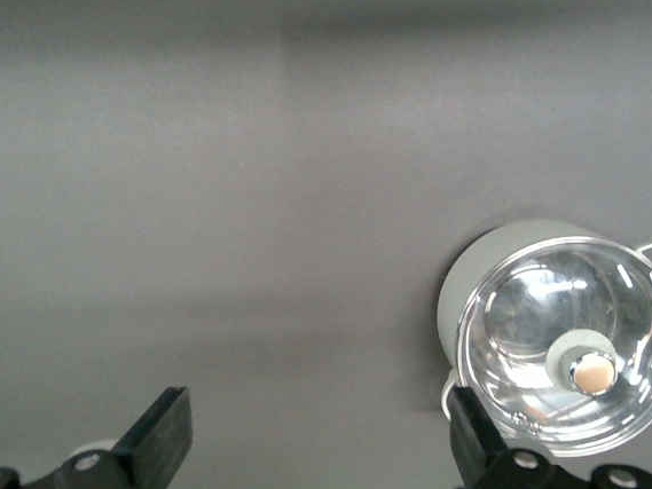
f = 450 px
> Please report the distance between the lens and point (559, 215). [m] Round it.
0.57 m, roughly.
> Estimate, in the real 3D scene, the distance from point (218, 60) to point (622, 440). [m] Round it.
~0.65 m
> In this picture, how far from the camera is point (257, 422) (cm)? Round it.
Looks like 66 cm.
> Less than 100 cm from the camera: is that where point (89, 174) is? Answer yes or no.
Yes.
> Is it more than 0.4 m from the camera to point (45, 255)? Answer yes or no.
Yes.
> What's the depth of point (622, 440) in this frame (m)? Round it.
0.47 m.
